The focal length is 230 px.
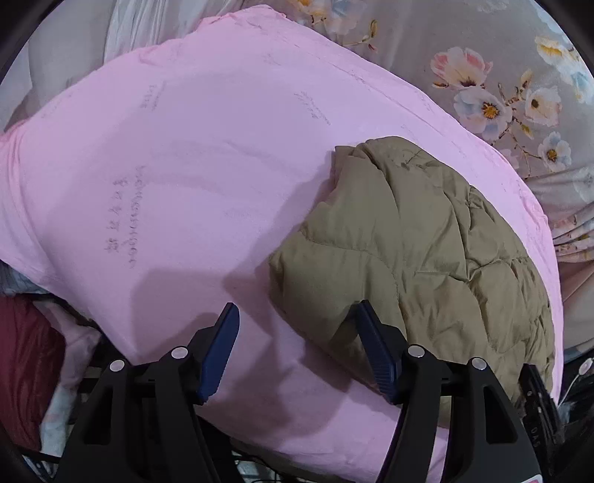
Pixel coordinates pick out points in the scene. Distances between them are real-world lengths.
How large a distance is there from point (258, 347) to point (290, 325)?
2.5 cm

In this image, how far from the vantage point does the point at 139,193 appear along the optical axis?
0.499 ft

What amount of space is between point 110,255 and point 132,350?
6.7cm

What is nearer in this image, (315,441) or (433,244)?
(315,441)

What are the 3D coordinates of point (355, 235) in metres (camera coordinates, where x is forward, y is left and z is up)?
(0.138, -0.035, 0.009)

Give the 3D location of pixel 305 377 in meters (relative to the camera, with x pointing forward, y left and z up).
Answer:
(0.131, -0.005, -0.082)

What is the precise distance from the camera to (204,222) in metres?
0.160

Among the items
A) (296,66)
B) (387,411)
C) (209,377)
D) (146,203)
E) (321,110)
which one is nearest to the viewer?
(209,377)

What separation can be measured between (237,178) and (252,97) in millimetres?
170

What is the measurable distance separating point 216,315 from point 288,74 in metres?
0.433

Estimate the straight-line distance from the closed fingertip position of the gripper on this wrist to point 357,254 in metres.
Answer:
0.047

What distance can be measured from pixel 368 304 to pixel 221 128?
228 millimetres

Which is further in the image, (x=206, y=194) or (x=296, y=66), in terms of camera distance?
(x=296, y=66)

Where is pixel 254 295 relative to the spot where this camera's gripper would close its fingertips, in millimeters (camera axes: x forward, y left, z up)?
(16, 28, 5)

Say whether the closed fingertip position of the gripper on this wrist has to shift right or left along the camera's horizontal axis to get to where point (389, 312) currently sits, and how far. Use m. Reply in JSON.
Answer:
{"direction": "right", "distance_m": 0.052}

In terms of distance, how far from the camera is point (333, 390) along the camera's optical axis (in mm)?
131

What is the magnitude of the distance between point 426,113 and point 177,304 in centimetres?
67.0

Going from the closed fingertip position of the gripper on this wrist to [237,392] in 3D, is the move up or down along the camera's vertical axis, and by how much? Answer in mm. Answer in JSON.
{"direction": "down", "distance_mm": 50}

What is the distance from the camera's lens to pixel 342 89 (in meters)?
0.376

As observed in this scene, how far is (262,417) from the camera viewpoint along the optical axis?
11.1 centimetres

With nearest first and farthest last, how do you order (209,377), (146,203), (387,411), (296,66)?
(209,377), (387,411), (146,203), (296,66)

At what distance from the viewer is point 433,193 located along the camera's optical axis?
17.3 centimetres

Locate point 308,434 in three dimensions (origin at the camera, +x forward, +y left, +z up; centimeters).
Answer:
(11.2, -0.6, -11.8)

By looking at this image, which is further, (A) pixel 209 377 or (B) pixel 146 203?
(B) pixel 146 203

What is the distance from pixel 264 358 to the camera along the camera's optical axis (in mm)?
129

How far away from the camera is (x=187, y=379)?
0.063m

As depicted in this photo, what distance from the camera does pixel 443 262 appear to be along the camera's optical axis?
0.154 m
